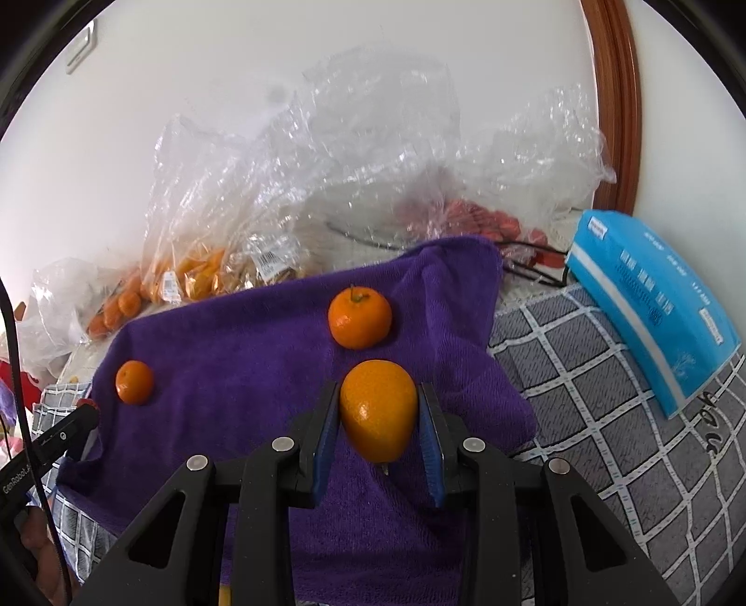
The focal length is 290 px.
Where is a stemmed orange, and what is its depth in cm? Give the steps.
Position in the image: (359, 317)
Endpoints: (327, 318), (392, 318)
Size in the image = 392 - 327 = 65 px
Actual size ≈ 4.3 cm
Depth = focal length · actual size / size in the image = 290 · 4.3 / 65 = 19.2 cm
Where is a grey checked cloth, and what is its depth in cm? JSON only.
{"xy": [606, 420], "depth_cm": 11.8}
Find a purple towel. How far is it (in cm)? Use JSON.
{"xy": [233, 340], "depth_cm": 22.6}
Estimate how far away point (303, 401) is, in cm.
17.2
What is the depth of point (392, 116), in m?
0.15
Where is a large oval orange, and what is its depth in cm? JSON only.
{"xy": [379, 416], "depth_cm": 9.8}
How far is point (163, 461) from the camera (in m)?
0.15
